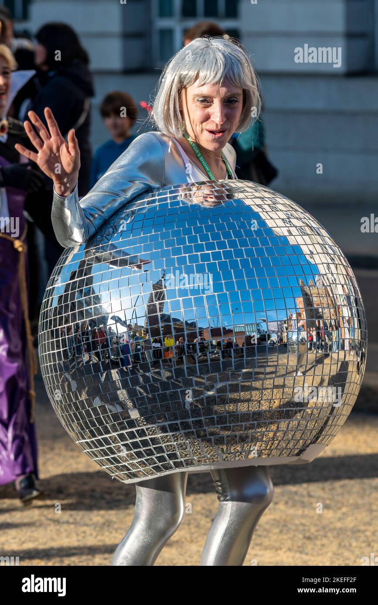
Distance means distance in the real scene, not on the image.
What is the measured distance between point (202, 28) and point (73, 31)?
1296mm

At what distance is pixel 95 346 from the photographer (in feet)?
8.25

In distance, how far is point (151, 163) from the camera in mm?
2732

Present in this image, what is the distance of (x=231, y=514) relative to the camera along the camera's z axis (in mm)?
2910

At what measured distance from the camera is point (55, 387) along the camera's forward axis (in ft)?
8.86

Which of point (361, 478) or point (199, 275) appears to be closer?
point (199, 275)

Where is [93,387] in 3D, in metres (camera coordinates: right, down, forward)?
(-0.26, 0.23, 2.55)

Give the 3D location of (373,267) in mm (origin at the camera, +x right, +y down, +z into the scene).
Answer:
(2051, -394, 10570)

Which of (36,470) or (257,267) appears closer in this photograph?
(257,267)

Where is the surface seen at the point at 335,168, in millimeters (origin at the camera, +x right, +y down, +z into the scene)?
(2220, -2032, 14438)

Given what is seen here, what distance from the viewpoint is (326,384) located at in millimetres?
2570

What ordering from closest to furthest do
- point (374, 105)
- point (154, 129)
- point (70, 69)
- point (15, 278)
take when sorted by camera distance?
point (154, 129), point (15, 278), point (70, 69), point (374, 105)

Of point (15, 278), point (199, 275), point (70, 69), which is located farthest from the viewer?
point (70, 69)

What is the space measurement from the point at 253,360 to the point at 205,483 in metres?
2.60

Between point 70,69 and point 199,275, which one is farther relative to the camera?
point 70,69

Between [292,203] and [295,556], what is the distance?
1.86 metres

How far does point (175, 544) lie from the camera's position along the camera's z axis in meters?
4.15

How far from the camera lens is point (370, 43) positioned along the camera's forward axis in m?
14.5

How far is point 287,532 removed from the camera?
14.0 feet

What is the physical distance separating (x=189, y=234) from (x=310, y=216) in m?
0.43

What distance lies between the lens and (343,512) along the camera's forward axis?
4.51 m

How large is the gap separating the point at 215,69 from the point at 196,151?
10.5 inches
